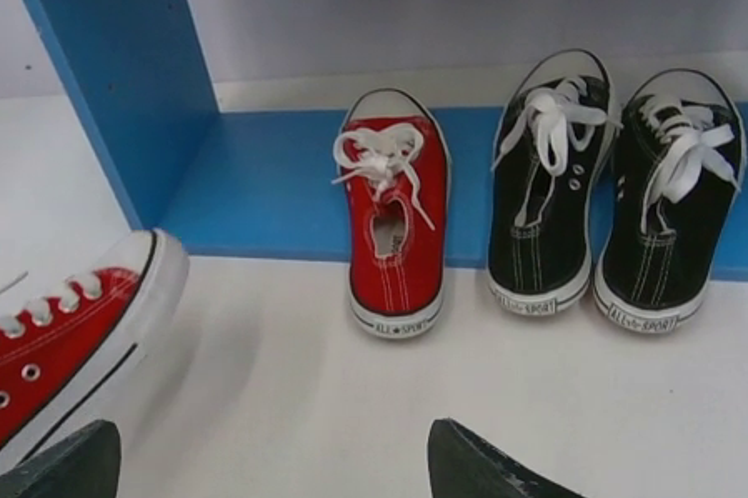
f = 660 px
(1) Taking horizontal pixel position as a number rising toward the right, does the red shoe at (390, 149) score lower than the black shoe at (682, 145)?
Solution: yes
(2) Does the black shoe at (682, 145) fall inside the left half of the frame?
Solution: no
